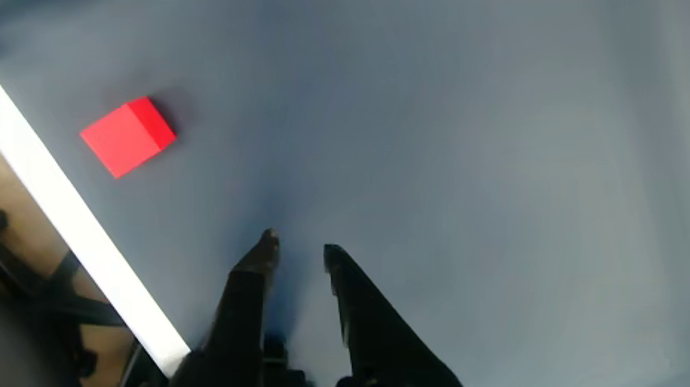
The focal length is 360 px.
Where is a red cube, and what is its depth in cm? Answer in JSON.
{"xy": [128, 137], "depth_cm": 16.7}
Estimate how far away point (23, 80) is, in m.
0.174
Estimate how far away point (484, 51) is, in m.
0.185
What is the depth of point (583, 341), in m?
0.235
